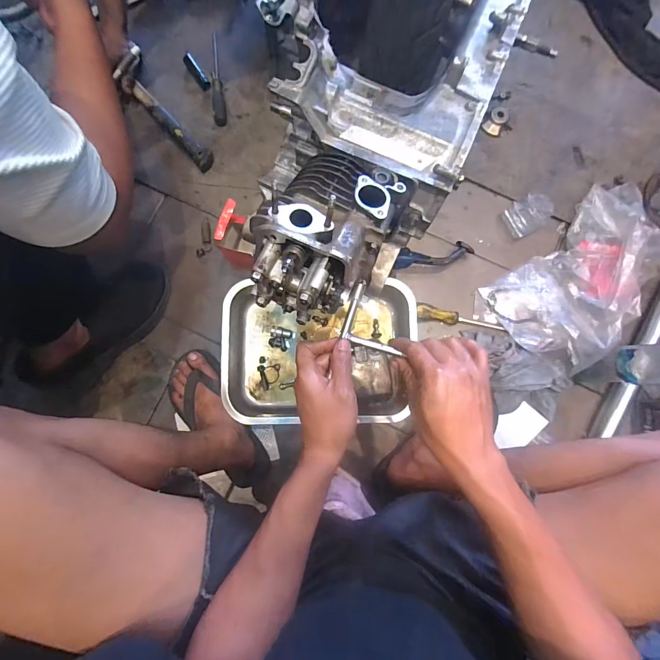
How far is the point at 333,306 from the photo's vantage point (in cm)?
39.1

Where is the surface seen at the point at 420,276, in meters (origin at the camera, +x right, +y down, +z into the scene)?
(0.188, -0.110, 0.719)

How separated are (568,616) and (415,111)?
0.486m

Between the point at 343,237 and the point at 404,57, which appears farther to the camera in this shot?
the point at 404,57

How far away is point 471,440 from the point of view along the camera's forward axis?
0.983 ft

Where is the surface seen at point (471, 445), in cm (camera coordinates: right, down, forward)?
(12.2, 10.0, 29.9)

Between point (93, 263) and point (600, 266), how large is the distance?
958mm

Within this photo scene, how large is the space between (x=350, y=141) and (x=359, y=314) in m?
0.374

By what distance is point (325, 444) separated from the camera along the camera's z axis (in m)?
0.342

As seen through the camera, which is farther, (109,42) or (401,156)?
(109,42)

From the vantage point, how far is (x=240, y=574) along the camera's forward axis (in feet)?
1.067

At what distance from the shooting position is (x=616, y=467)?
0.352m

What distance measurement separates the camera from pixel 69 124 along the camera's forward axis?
348 mm

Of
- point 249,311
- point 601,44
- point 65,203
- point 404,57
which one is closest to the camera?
point 65,203

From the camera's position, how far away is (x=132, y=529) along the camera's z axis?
29.8 cm

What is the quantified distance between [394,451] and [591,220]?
1.961 feet

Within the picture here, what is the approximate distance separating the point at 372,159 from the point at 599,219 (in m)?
0.578

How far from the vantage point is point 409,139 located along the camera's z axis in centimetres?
37.0

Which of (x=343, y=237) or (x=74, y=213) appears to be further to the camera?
(x=74, y=213)

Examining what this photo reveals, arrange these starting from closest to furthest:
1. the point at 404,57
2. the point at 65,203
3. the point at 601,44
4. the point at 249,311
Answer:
the point at 65,203, the point at 404,57, the point at 249,311, the point at 601,44

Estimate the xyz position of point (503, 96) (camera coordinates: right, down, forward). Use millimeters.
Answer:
(385, -519, 771)

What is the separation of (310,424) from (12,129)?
0.342 metres

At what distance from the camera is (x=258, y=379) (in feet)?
2.210
